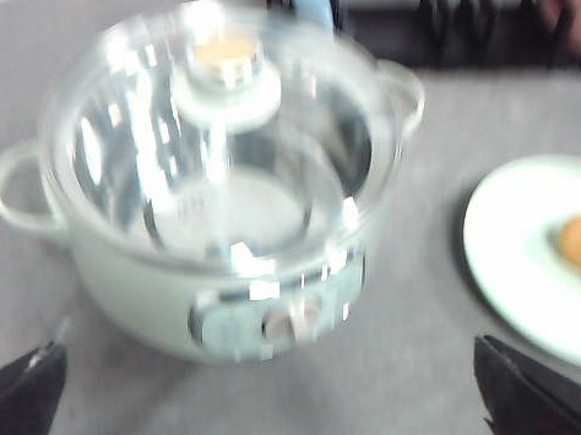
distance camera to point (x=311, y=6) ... 52.6 centimeters
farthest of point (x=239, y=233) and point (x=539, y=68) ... point (x=539, y=68)
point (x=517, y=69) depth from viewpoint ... 64.7 centimeters
